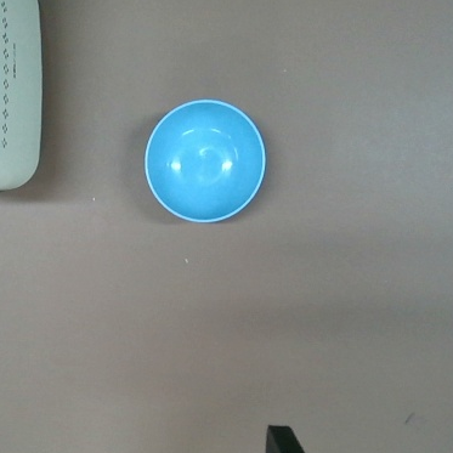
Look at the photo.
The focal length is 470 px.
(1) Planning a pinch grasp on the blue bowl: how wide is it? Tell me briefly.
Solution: roughly 138 millimetres
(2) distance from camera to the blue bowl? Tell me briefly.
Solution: I'd estimate 562 millimetres.
